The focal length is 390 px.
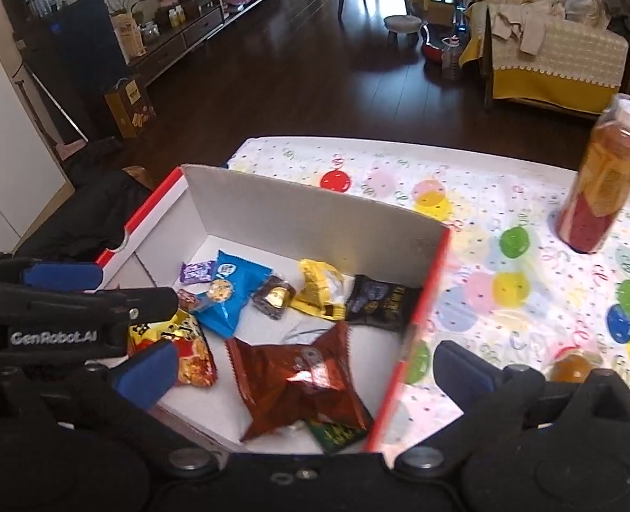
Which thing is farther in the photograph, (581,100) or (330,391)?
(581,100)

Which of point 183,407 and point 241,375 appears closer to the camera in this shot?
point 241,375

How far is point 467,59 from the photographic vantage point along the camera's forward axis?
5.539 feet

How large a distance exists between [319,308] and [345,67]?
2314 mm

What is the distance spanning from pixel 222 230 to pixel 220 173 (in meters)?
0.090

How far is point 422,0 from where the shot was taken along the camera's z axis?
108.67 inches

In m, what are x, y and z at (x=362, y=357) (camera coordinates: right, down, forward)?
(0.044, 0.094, 0.357)

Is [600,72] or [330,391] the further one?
[600,72]

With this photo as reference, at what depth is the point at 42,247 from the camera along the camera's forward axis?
1.539ft

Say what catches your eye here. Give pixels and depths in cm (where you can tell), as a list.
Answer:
- green wrapper (334,431): 29.8 cm
- jelly cup (572,365): 28.8 cm
- red-brown pouch (302,376): 26.2 cm
- tall bottle (604,180): 31.8 cm
- yellow-and-red bag (186,352)

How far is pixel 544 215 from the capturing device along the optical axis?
434 millimetres

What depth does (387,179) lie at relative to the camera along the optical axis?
503 millimetres

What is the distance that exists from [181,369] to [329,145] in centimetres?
37.6

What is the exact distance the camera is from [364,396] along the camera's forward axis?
0.332 m

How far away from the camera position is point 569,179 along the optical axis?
18.46 inches

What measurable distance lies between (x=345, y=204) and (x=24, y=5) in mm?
2226

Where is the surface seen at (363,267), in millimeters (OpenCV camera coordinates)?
(48, 11, 392)

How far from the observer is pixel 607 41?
1221 mm
